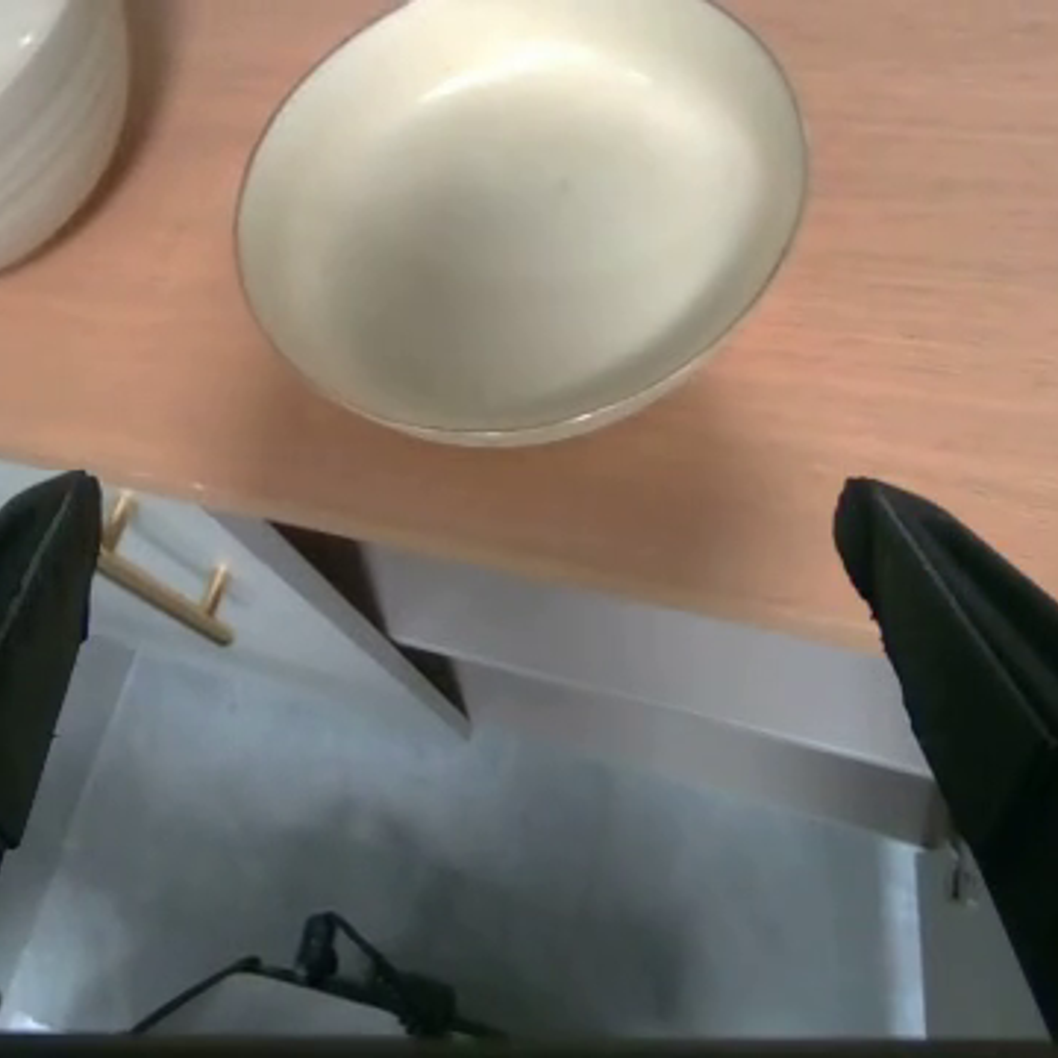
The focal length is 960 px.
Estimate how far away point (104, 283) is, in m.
0.323
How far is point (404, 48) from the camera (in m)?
0.302
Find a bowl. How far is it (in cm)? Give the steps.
Position in the image: (521, 192)
Endpoints: (239, 221), (797, 221)
Size in the image = 797 - 239 = 558 px
Physical size: about 15.6 cm
Depth = focal length * physical size / size in the image = 960 * 15.6 / 558 = 26.8 cm
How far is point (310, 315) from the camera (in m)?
0.289
